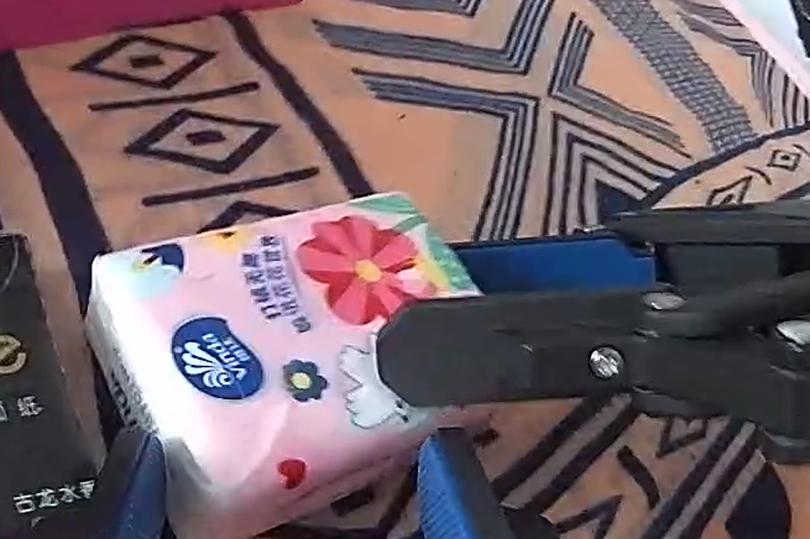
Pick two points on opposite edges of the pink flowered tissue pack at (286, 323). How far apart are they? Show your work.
Physical size ≈ 5.0 cm
Endpoints: (247, 223), (353, 491)
Apparent size = sqrt((353 - 247)^2 + (491 - 223)^2) = 288 px
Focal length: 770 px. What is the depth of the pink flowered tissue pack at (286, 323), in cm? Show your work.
Depth = focal length * physical size / apparent size = 770 * 5.0 / 288 = 13.4 cm
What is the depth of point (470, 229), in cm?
20.4
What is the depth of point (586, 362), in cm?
10.8
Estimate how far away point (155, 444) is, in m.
0.113
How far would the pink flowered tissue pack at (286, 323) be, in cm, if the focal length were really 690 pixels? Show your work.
Depth = focal length * physical size / apparent size = 690 * 5.0 / 288 = 12.0 cm
